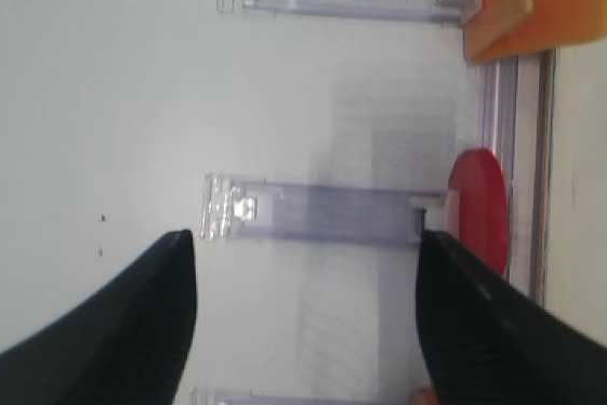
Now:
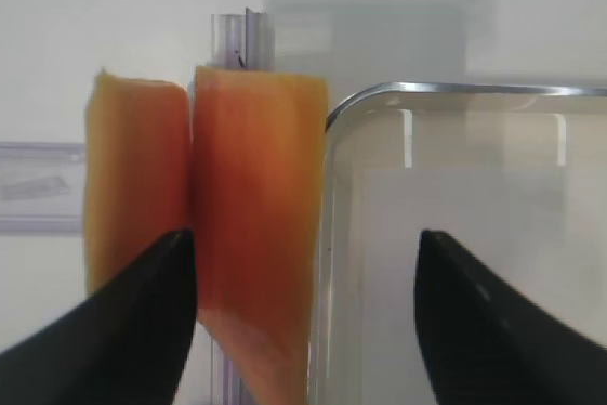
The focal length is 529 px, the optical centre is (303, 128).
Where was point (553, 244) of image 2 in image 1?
out of view
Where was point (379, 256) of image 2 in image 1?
[580, 52]
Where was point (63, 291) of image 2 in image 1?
[380, 65]
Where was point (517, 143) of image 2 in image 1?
out of view
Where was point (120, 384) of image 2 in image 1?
on the gripper
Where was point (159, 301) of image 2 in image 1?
on the gripper
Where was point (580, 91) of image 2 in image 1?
out of view
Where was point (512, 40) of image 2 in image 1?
out of view
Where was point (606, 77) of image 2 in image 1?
out of view
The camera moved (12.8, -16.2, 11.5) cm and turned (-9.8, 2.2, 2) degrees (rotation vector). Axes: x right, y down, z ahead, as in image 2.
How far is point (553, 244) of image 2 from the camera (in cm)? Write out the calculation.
In image 1: out of view, so can't triangulate
Depth by eye ≈ 21.5 cm
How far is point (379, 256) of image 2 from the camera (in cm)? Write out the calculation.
In image 1: (580, 52)
Lens distortion: small
With the camera's turn undone = (580, 52) rotated by (9.8, -2.2, -2) degrees = (561, -51)
Shift in y = -51 − 256 = -307 px
Pixels from centre = -51 − 128 = -179 px
Depth = (focal length × move down − pixels from centre × move ahead) ÷ shift = (529 × (-16.2) − (-179) × 11.5) ÷ (-307) = (-8569.8 − (-2058.5)) ÷ (-307) = -6511.3 ÷ (-307) = 21.2 cm
